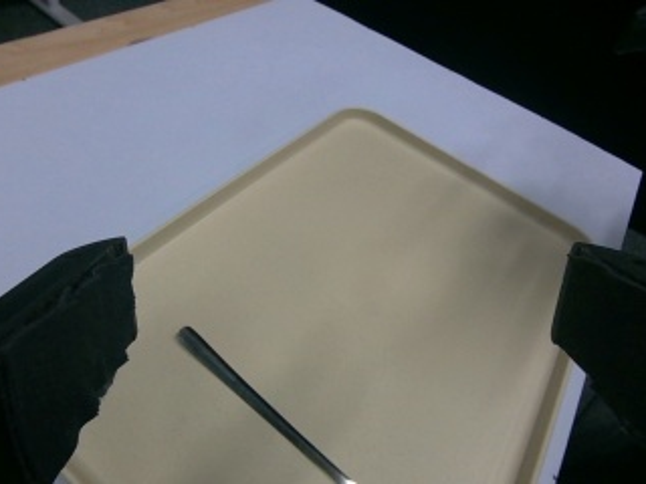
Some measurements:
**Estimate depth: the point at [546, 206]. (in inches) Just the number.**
17

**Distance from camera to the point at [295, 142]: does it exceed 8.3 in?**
Yes.

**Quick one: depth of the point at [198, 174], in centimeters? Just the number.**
34

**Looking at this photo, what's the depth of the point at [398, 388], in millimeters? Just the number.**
266

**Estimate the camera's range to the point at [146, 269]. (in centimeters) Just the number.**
28

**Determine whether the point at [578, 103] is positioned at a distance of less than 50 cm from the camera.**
No.

